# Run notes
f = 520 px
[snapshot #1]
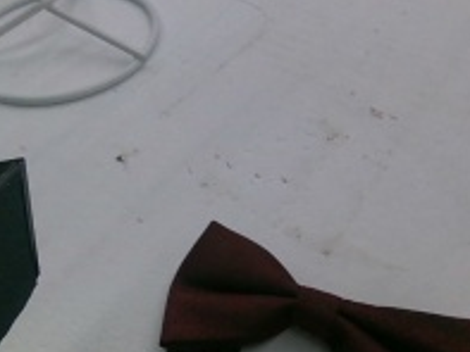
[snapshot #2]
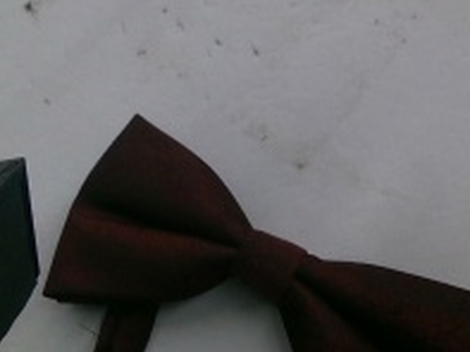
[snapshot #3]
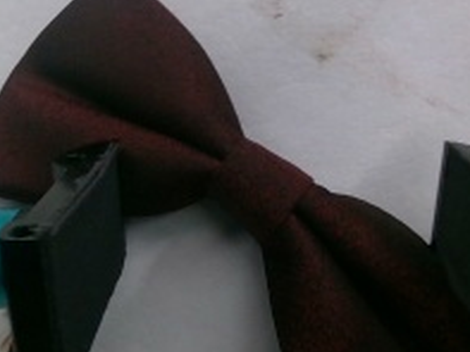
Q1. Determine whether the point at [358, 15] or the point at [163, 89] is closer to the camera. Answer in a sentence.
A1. The point at [163, 89] is in front.

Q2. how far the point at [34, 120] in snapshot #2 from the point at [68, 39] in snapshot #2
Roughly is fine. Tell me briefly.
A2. roughly 3 cm

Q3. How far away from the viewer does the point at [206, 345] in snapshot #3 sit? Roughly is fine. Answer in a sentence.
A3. The depth is 11 cm.

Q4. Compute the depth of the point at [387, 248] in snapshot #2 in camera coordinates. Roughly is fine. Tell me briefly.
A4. Somewhere near 16 cm.

